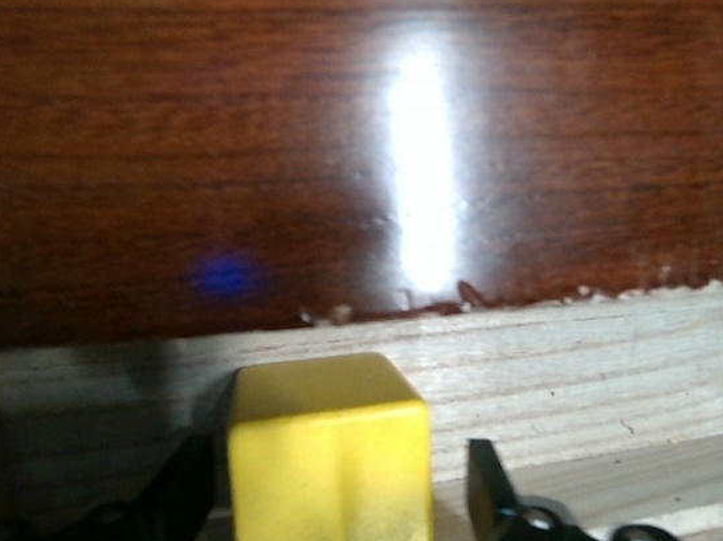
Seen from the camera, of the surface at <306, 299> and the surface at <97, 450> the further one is the surface at <97, 450>.
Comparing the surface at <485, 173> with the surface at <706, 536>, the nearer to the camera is the surface at <485, 173>.
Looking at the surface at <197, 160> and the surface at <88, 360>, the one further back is the surface at <88, 360>.
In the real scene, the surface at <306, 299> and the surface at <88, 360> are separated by 0.112 meters, point to point.
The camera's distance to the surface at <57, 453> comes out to 0.162 meters.
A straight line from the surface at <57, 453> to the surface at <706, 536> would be 0.211 meters long.
